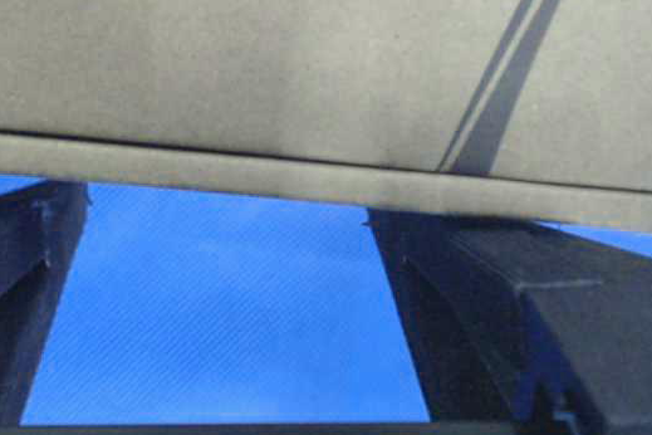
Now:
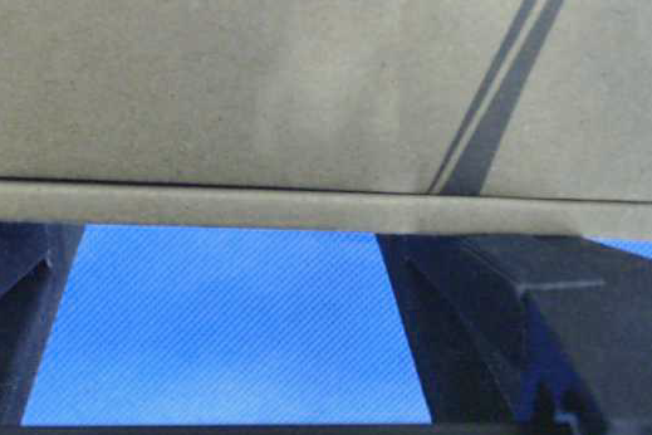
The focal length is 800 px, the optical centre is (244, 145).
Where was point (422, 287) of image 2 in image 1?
on the gripper
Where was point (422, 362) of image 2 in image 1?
on the gripper
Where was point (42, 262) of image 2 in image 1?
on the gripper
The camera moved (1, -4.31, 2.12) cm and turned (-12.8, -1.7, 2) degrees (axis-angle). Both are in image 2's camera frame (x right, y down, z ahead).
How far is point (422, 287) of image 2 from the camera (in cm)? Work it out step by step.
In image 1: it moves with the camera, so can't triangulate
Depth ≈ 13.5 cm
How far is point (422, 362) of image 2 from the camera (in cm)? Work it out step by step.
In image 1: it moves with the camera, so can't triangulate
Depth ≈ 12.6 cm
